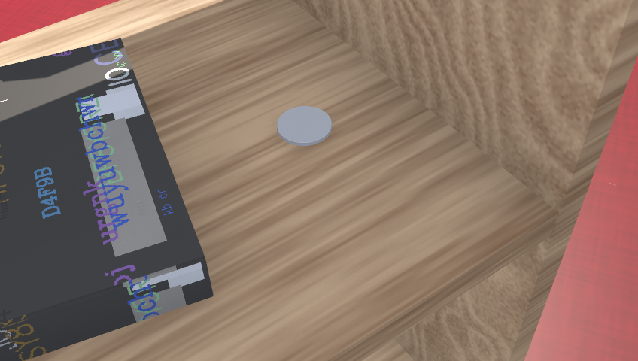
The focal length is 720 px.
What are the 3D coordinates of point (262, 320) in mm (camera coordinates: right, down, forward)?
(-18, 44, 226)

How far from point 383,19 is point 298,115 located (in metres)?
0.053

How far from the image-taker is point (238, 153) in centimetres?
27.8

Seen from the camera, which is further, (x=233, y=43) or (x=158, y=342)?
(x=233, y=43)

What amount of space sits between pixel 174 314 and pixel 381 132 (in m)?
0.110

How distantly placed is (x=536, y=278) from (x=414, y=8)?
0.116m

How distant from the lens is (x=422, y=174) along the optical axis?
0.268 m

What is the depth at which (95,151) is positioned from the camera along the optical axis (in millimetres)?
251

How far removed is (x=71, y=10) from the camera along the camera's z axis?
706 mm

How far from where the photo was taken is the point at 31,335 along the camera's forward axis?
21.0 centimetres

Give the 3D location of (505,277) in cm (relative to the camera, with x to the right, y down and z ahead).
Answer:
(7.8, 4.1, 30.1)

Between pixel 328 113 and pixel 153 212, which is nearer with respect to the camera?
pixel 153 212

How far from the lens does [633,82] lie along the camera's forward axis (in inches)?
24.17

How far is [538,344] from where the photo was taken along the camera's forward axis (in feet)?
1.446

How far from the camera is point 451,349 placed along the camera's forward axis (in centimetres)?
37.3

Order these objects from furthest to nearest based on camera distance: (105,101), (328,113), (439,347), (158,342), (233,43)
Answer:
(439,347) > (233,43) > (328,113) > (105,101) > (158,342)
